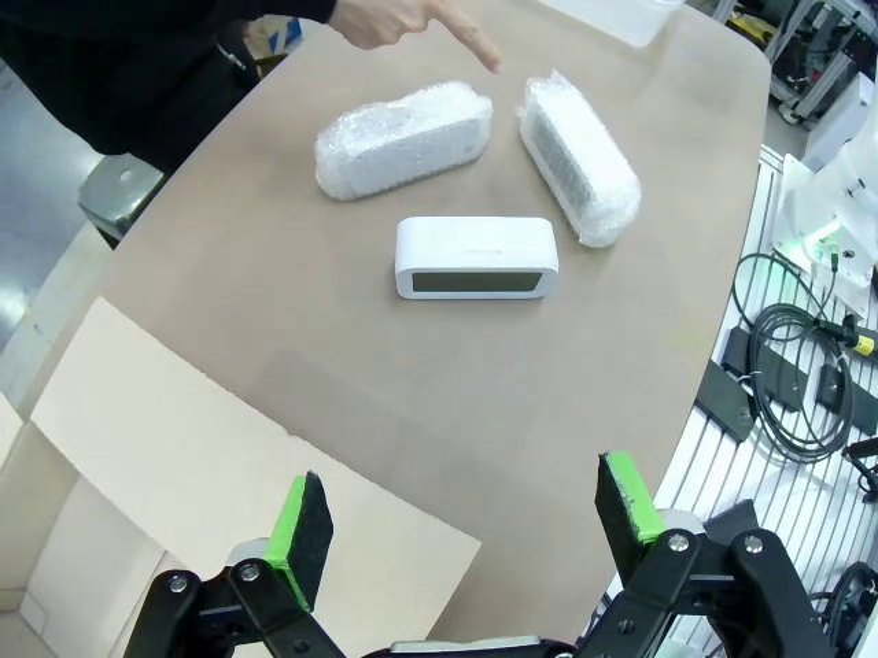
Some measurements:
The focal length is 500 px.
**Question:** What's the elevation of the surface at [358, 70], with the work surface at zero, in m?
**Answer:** 0.000 m

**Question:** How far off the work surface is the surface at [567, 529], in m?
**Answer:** 0.000 m

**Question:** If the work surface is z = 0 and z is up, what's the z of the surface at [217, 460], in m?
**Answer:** 0.110 m

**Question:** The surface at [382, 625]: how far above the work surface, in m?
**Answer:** 0.112 m

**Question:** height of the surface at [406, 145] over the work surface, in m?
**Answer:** 0.063 m

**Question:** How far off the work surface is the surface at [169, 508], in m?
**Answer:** 0.109 m

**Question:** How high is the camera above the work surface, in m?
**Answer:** 0.425 m

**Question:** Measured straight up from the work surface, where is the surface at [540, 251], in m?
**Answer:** 0.071 m

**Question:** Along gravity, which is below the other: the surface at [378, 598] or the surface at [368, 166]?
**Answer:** the surface at [368, 166]

